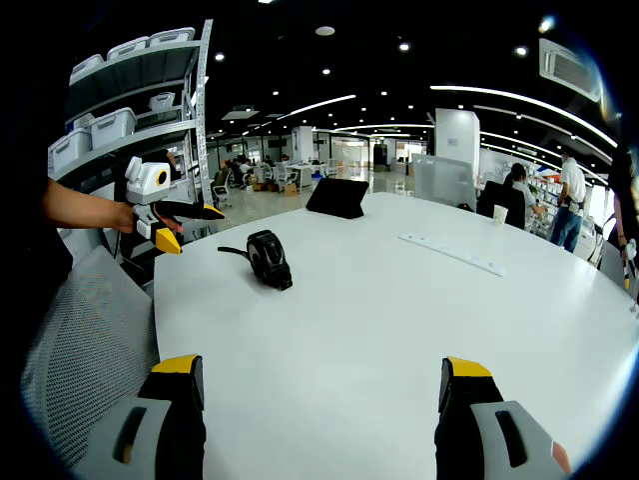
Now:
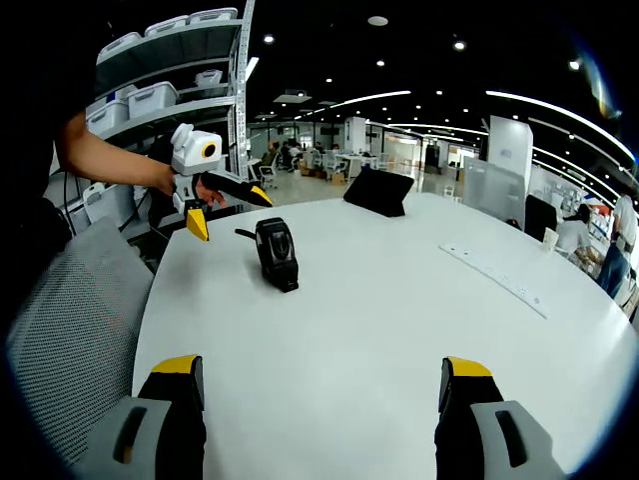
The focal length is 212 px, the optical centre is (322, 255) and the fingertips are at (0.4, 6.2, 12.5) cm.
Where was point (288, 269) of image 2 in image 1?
[282, 271]
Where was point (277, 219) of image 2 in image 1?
[265, 231]
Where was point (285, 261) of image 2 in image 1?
[278, 264]
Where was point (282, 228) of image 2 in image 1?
[272, 238]
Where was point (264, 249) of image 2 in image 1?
[259, 257]
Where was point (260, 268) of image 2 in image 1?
[253, 275]
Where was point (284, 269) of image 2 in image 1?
[278, 271]
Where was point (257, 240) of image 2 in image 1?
[249, 251]
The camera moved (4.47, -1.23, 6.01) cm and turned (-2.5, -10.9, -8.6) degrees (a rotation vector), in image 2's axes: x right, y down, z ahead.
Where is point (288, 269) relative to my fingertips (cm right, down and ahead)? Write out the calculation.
Same point in image 1: (282, 271)
Lens distortion: small
Without the rotation = (282, 271) rotated by (2.5, 10.9, 8.6) degrees = (321, 258)
Parallax in x = 321 - 288 = 33 px
Pixels from centre = 321 - 322 = -1 px
Depth = (focal length * move right - pixels from centre * move ahead) / parallax = (212 * 4.47 - (-1) * 6.01) / 33 = (947.64 - (-6.01)) / 33 = 953.65 / 33 = 28.9 cm
Right of the camera = (x - centre x) * depth / focal length = (288 - 322) * 28.9 / 212 = -4.6 cm
Down from the camera = (y - centre y) * depth / focal length = (269 - 255) * 28.9 / 212 = 1.9 cm
From the fingertips = (right, down, depth) - fingertips = (-4.6, 1.9, 28.9) - (0.4, 6.2, 12.5) = (-5.0, -4.3, 16.4) cm
Would closing now pinch that exact spot? no
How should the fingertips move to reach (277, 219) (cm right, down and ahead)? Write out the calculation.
Same point in image 1: (265, 231)
Lens distortion: small
Without the rotation = (265, 231) rotated by (2.5, 10.9, 8.6) degrees = (311, 217)
Parallax in x = 311 - 277 = 34 px
Pixels from centre = 311 - 322 = -11 px
Depth = (focal length * move right - pixels from centre * move ahead) / parallax = (212 * 4.47 - (-11) * 6.01) / 34 = (947.64 - (-66.11)) / 34 = 1013.75 / 34 = 29.8 cm
Right of the camera ≈ -6.5 cm
Down from the camera ≈ -5.2 cm
From the fingertips = (right, down, depth) - fingertips = (-6.5, -5.2, 29.8) - (0.4, 6.2, 12.5) = (-6.9, -11.4, 17.3) cm
Would closing now pinch that exact spot? no
